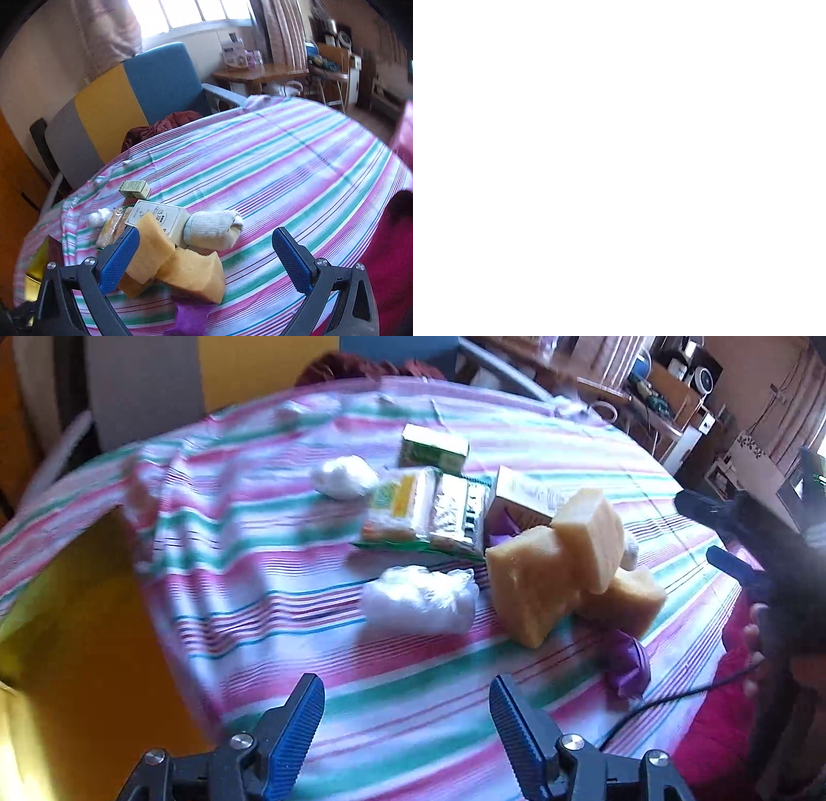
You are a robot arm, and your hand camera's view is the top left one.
I'm wondering whether the green box at pixel (134, 188) is less wide than 9 cm. Answer yes or no.
yes
How far away from the viewer does the cream box at pixel (160, 217) sit? [cm] Leave out the unit.
22.1
the chair at pixel (109, 111) vs the sponge blocks at pixel (193, 274), which is further away
chair
checking depth order, the rolled sock at pixel (216, 227) or the green box at pixel (134, 188) nearer the camera?
rolled sock
